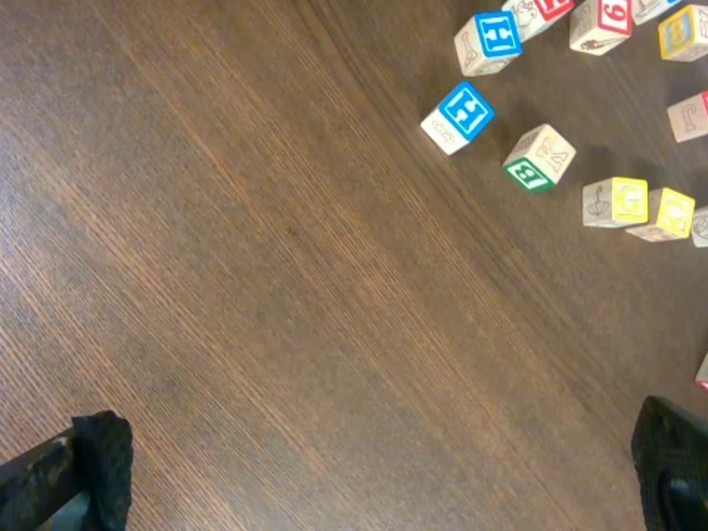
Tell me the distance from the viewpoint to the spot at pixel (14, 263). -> About 26.5 cm.
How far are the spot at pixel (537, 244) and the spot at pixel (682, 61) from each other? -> About 21.2 cm.
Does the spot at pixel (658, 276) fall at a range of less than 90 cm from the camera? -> Yep.
